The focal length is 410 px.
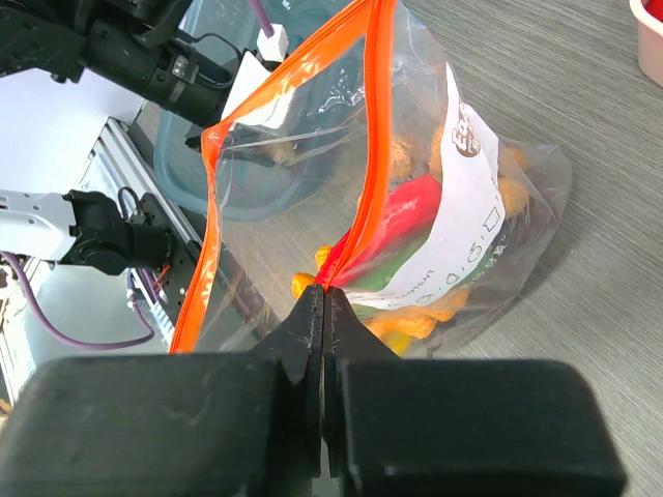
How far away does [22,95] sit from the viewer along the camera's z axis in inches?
24.38

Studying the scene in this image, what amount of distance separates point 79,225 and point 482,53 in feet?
1.501

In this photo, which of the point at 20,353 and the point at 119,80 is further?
the point at 20,353

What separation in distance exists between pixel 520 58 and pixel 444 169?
0.884 feet

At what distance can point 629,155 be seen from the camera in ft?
0.987

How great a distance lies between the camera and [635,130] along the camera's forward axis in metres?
0.301

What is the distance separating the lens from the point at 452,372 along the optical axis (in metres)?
0.034

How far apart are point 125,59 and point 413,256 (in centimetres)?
26.4

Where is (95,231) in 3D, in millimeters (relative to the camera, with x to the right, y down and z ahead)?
(-273, -19, 463)

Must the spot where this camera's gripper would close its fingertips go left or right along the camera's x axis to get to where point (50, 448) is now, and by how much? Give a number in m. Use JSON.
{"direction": "left", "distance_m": 0.018}

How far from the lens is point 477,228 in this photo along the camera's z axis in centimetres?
17.0

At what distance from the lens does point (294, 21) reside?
1.640 ft

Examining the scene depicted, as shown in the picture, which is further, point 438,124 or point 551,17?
point 551,17

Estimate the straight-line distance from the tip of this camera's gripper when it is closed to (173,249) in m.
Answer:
0.477

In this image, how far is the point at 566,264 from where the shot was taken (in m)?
0.316

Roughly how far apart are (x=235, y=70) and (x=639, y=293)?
0.357 metres

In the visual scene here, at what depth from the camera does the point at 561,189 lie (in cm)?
31.0

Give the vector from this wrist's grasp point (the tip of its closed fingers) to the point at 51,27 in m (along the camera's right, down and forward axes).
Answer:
(-0.172, -0.155, 0.100)

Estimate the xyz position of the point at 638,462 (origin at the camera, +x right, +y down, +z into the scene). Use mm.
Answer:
(213, 149, 280)

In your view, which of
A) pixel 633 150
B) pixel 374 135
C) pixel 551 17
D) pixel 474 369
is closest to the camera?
pixel 474 369

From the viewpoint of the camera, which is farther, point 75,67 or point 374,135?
point 75,67

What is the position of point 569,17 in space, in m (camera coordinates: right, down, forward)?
(0.196, -0.192, 0.333)

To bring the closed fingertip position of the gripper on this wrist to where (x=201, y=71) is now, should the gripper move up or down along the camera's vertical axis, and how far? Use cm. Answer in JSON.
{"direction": "up", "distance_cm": 15.8}

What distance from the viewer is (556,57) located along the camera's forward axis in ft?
1.099

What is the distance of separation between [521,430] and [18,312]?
1.046 m

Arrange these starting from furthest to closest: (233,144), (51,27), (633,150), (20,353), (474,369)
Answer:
(20,353) > (633,150) > (51,27) > (233,144) > (474,369)

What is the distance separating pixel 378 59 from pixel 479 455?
4.75 inches
